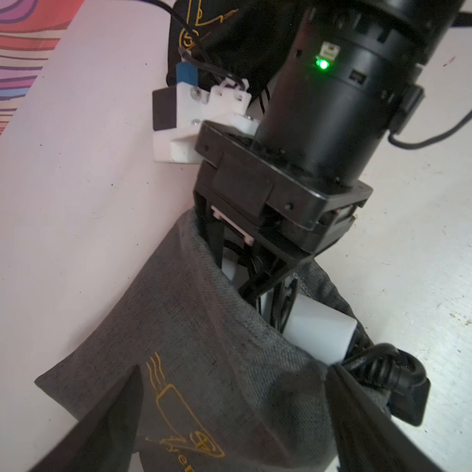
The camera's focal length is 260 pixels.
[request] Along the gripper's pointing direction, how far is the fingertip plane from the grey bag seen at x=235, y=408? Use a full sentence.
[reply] The gripper's remaining advance to be level with the grey bag seen at x=235, y=408 is 0.026 m.
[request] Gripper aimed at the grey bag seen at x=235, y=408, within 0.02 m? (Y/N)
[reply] N
